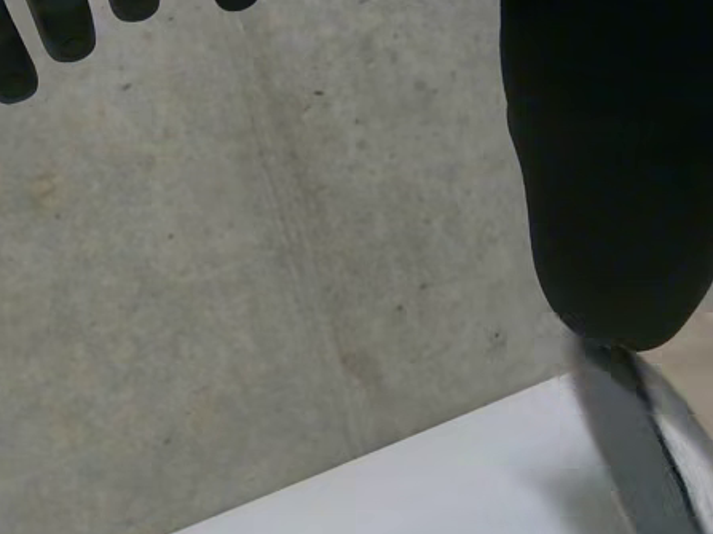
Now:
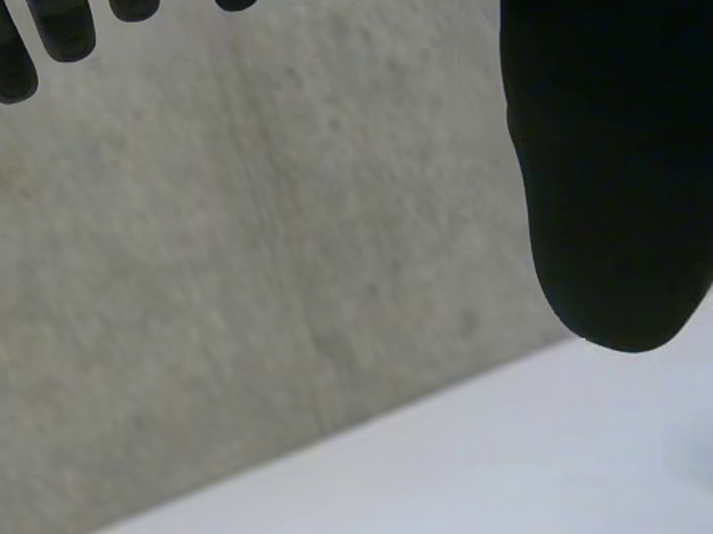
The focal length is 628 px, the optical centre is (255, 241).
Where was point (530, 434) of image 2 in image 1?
[562, 457]
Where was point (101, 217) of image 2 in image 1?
[132, 238]
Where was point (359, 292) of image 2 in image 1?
[387, 311]
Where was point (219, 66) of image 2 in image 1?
[248, 88]
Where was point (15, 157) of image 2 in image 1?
[48, 180]
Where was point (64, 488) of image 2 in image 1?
[96, 506]
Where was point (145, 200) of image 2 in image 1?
[176, 221]
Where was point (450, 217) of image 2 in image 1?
[478, 236]
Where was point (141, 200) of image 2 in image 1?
[171, 221]
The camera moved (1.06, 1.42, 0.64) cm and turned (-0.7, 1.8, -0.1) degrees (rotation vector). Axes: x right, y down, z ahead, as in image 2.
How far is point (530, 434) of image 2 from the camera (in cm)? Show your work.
Same point in image 1: (562, 457)
Lens distortion: small
With the camera's turn undone = (562, 457) rotated by (0.7, -1.8, 0.1) degrees = (536, 446)
Parallax in y = 446 - 434 = 12 px
Pixels from centre = 446 - 241 = 205 px
Depth = (focal length · move down - pixels from centre · move ahead) / parallax = (628 · 1.42 - 205 · 0.64) / 12 = (891.76 - 131.2) / 12 = 760.56 / 12 = 63.4 cm
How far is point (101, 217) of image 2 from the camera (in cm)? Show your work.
Same point in image 1: (132, 238)
Lens distortion: small
With the camera's turn undone = (132, 238) rotated by (0.7, -1.8, 0.1) degrees = (111, 230)
Parallax in y = 230 - 217 = 13 px
Pixels from centre = 230 - 241 = -11 px
Depth = (focal length · move down - pixels from centre · move ahead) / parallax = (628 · 1.42 - (-11) · 0.64) / 13 = (891.76 - (-7.04)) / 13 = 898.8 / 13 = 69.1 cm
